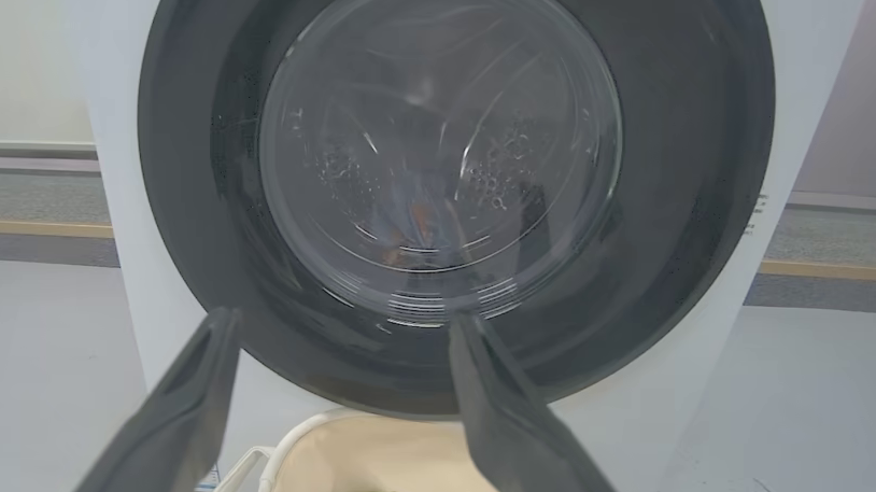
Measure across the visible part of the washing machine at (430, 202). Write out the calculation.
Real size ≈ 58.0 cm
Edges: (109, 202), (785, 202)
Size in pixels = 785 - 109 = 676 px
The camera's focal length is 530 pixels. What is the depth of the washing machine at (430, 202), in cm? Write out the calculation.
Depth = focal length · real size / size in pixels = 530 · 58.0 / 676 = 45.5 cm
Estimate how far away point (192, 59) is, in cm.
39.3
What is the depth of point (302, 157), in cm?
46.6
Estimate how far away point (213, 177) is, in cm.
44.4
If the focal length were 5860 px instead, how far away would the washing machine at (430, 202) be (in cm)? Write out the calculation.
Depth = focal length · real size / size in pixels = 5860 · 58.0 / 676 = 502.8 cm
